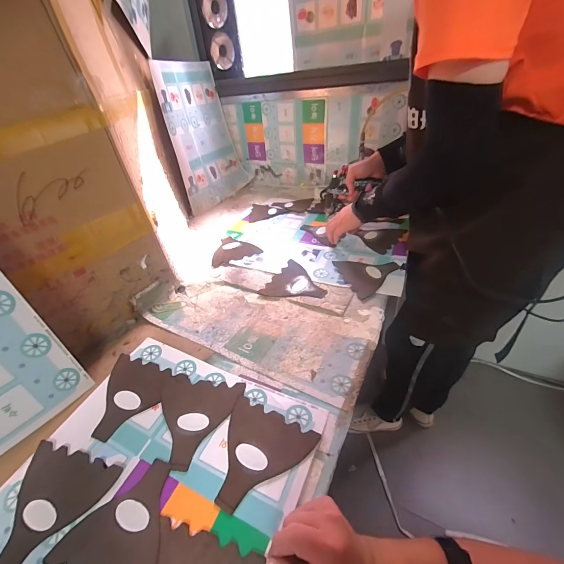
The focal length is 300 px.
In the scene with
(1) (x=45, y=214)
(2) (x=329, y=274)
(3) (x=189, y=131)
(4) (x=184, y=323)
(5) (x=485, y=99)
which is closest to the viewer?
(5) (x=485, y=99)

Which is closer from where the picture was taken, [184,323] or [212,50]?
[184,323]

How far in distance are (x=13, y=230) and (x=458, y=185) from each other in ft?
2.50

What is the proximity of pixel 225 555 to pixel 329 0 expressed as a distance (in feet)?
4.36

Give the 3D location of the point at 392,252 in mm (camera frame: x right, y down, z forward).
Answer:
(297, -79, 822)

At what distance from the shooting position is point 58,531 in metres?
0.37

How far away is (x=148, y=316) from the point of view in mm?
676

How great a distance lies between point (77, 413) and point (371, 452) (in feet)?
3.36

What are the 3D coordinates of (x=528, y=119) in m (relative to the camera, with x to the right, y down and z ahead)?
(0.366, -0.240, 0.461)

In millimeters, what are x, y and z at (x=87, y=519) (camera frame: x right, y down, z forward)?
(-258, 315, 384)

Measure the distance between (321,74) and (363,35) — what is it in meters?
0.16

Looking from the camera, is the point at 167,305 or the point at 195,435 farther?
the point at 167,305

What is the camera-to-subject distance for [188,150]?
1085 millimetres

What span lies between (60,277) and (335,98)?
1.02 meters

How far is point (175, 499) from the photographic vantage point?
39.3 cm

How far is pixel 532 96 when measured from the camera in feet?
1.46

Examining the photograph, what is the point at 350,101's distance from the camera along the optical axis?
1.07 m

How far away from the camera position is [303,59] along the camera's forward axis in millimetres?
1055

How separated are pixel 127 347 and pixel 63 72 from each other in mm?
500

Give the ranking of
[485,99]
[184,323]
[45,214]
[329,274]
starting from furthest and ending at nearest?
[329,274]
[184,323]
[45,214]
[485,99]

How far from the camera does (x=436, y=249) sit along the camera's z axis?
0.65 meters

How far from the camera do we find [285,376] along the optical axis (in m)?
0.53

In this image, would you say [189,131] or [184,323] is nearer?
[184,323]
